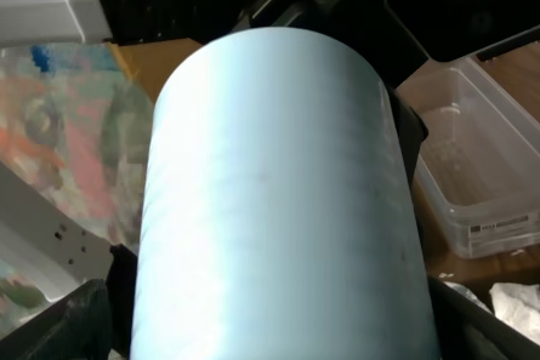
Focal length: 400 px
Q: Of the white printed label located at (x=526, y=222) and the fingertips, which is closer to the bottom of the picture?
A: the fingertips
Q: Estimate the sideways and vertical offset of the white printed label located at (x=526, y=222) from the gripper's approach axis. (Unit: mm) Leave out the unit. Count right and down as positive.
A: (266, 147)
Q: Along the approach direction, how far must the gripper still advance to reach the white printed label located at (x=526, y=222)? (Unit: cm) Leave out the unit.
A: 27.1
